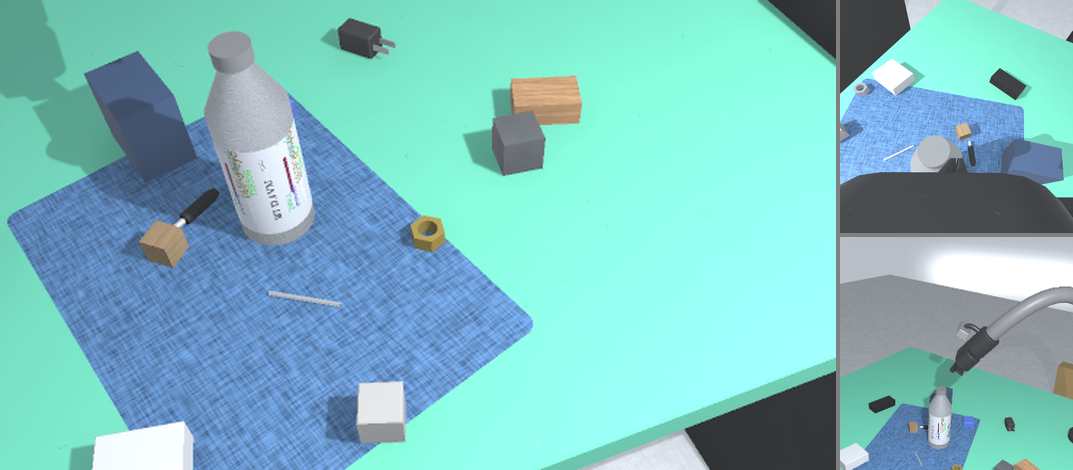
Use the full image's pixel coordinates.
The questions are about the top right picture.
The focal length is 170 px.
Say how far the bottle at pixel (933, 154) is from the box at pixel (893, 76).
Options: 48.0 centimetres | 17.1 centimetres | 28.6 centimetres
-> 28.6 centimetres
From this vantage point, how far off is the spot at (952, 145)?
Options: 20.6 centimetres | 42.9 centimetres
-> 20.6 centimetres
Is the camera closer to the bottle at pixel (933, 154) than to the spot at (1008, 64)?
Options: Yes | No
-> Yes
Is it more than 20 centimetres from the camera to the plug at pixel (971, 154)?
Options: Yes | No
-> Yes
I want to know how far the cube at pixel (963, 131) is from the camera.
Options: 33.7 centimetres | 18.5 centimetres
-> 33.7 centimetres
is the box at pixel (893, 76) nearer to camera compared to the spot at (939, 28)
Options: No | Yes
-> Yes
